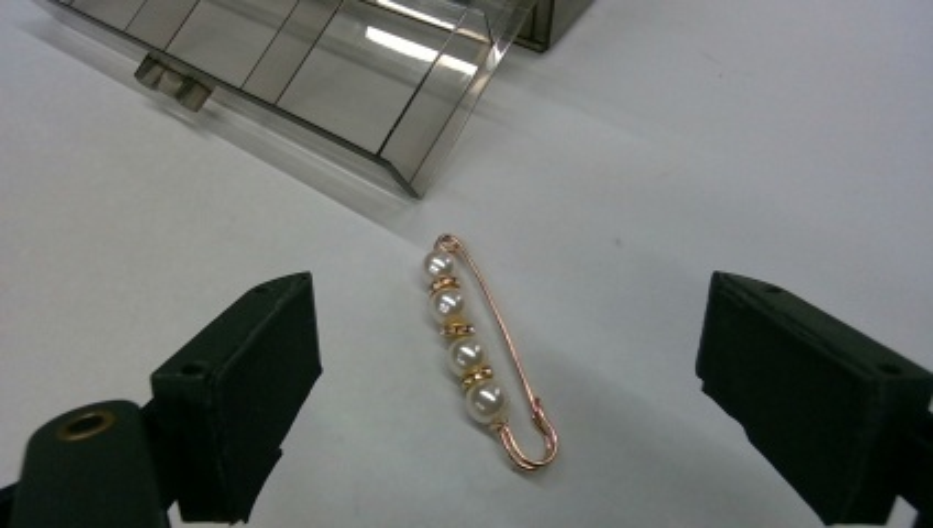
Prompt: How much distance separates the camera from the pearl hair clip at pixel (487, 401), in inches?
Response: 5.1

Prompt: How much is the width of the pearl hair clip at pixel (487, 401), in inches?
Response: 0.8

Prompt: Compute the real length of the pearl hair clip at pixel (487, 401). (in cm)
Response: 7.2

